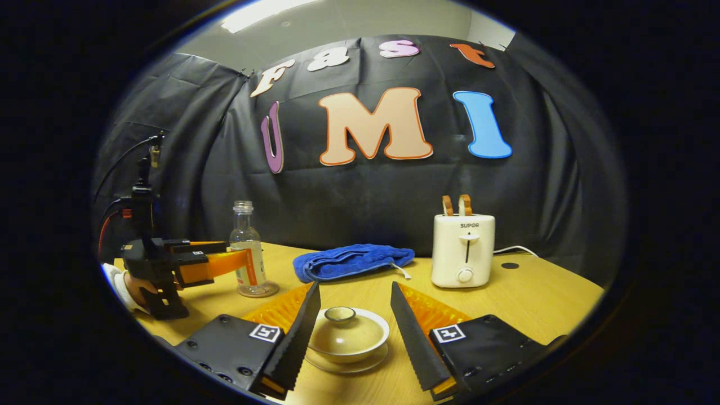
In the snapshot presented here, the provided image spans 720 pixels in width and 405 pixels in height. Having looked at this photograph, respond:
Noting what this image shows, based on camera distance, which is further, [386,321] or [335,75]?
[335,75]

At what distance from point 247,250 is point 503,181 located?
29.51 inches

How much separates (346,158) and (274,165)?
33.4 cm

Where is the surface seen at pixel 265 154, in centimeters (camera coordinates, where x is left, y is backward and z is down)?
(44.4, -74.0, -26.1)

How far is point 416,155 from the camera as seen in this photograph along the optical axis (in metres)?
0.577

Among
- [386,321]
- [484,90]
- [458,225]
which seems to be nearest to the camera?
[386,321]

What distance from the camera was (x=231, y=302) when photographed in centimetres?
22.6

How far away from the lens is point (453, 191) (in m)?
0.542

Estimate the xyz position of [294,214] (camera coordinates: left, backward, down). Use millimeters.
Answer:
(273, -714, 55)

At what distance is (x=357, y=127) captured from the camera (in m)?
0.625

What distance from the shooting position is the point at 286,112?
716 millimetres

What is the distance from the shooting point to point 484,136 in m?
0.489

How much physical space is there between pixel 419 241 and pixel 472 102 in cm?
64.9

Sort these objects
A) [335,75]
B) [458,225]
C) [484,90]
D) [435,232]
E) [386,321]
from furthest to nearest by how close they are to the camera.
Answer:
[335,75] → [484,90] → [435,232] → [458,225] → [386,321]

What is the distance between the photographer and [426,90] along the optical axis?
1.829ft

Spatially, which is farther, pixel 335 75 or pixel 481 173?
pixel 335 75

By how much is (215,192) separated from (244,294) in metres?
0.930

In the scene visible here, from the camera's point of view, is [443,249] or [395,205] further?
[395,205]

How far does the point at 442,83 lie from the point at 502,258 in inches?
31.12

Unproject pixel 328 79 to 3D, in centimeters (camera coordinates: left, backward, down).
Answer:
(14.8, -66.8, -66.5)

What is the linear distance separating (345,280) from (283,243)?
0.459 m

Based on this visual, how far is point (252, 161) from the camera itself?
76.5 cm

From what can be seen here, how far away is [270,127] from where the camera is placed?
0.728 meters
